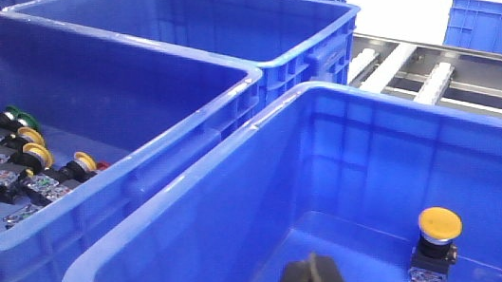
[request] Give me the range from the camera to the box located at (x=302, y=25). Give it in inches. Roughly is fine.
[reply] 31 in
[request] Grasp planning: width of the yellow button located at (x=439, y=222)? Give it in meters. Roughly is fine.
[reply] 0.04 m
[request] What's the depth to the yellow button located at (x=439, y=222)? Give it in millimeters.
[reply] 424 mm
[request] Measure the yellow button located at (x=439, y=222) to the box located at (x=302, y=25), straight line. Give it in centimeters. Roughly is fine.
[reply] 48 cm
